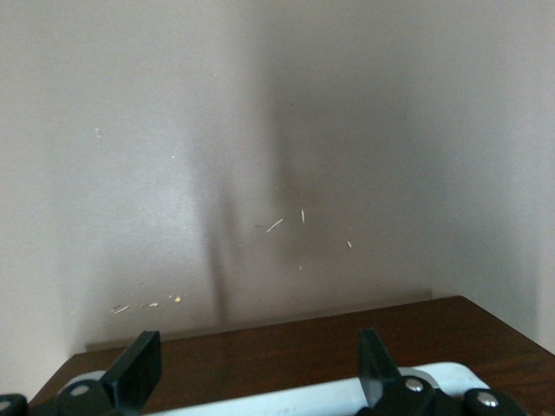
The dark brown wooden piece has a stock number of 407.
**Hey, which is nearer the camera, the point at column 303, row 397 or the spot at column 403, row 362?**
the point at column 303, row 397

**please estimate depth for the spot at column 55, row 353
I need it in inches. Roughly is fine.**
approx. 11in

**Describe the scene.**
A dark brown wooden surface with a pale front edge juts out in front of smooth grey panels. The grey panel behind it has blurry reflections and a few small pale scraps or marks. Two black gripper fingers with metal screws show at the bottom of the view.

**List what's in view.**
A dark brown wooden surface, a white curved-ended piece, grey panels, small pale scraps or marks, and black gripper fingers with screws.

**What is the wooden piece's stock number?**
The wooden piece's stock number is 407.

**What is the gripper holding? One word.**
Unclear

